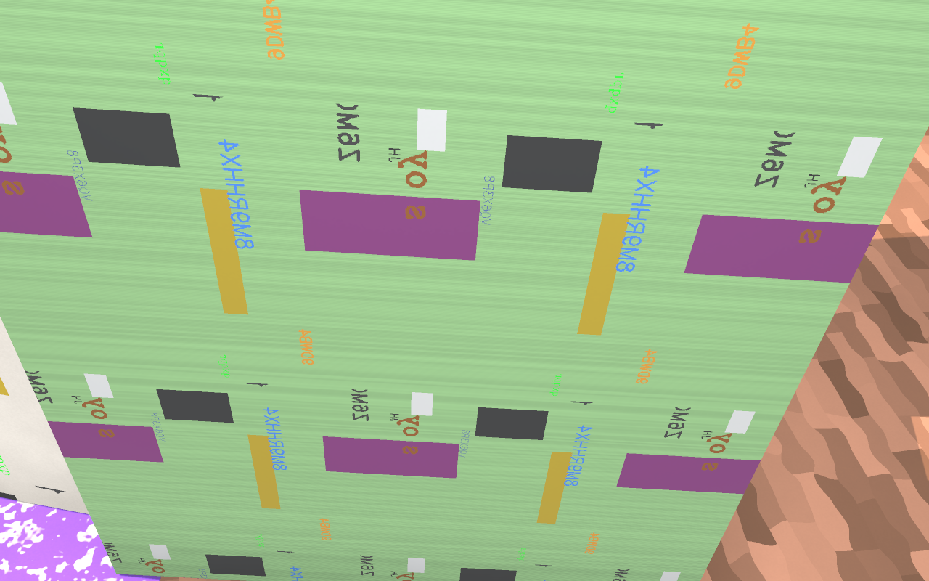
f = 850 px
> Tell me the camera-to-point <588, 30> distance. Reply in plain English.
It's roughly 15.4 cm from the lens.
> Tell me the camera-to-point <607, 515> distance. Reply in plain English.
It's roughly 26.3 cm from the lens.
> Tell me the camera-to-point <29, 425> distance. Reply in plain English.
It's roughly 27.9 cm from the lens.
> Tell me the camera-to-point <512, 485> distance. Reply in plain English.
It's roughly 25.3 cm from the lens.
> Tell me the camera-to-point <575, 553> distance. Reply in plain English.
It's roughly 27.9 cm from the lens.
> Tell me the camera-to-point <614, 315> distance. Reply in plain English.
It's roughly 20.3 cm from the lens.
